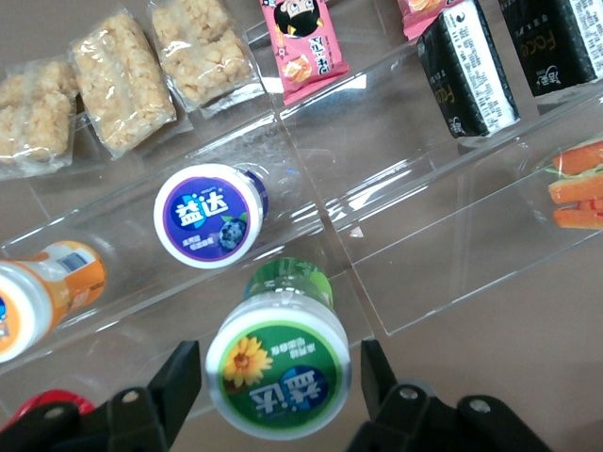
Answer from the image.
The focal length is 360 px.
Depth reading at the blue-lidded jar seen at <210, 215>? 186 millimetres
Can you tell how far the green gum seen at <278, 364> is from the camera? 131 millimetres
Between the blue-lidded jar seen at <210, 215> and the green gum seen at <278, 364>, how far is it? 87 millimetres
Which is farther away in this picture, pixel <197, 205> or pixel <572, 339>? Pixel <572, 339>
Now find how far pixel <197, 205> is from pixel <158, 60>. 197 millimetres
